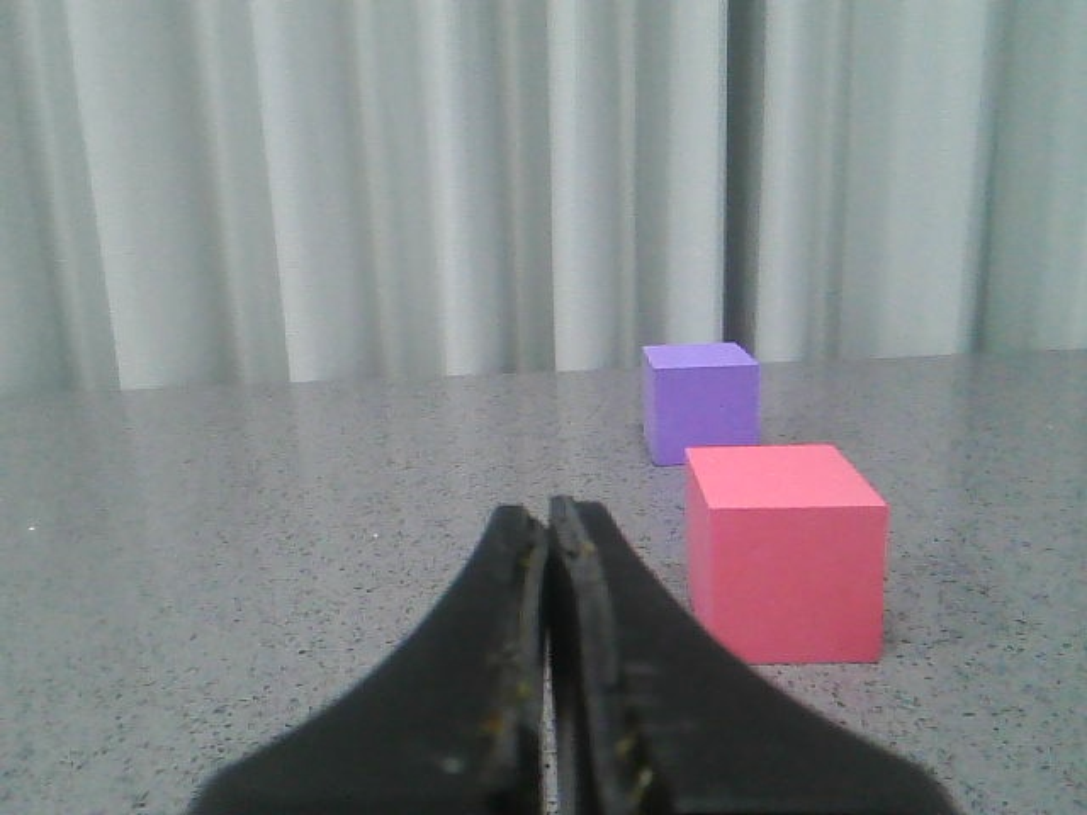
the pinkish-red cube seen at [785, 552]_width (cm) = 7.2
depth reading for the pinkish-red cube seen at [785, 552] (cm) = 29.0
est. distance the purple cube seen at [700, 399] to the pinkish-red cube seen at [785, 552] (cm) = 20.0
